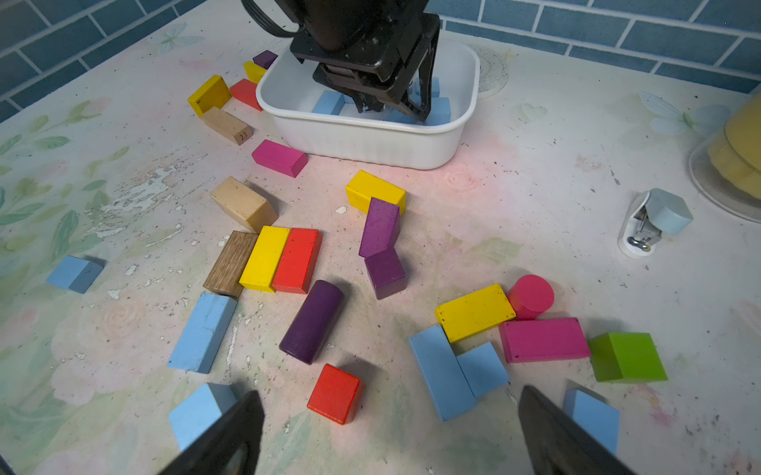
<question>Determine the physical width of the purple wooden cylinder at pixel x=310, y=327. No need to be exact.</question>
<answer>3 centimetres.</answer>
<question>The blue brick at pixel x=199, y=342 — how wide is it in reality? No need to be exact.</question>
<answer>3 centimetres.</answer>
<question>Distance between the blue brick at pixel x=199, y=342 and the yellow rectangular brick at pixel x=479, y=310 please
No need to be exact.</question>
<answer>24 centimetres.</answer>
<question>How long is the yellow rectangular brick at pixel x=479, y=310 in reality? No need to be exact.</question>
<answer>6 centimetres.</answer>
<question>Report the depth value at the blue brick at pixel x=199, y=342. No need to be exact.</question>
<answer>23 centimetres.</answer>
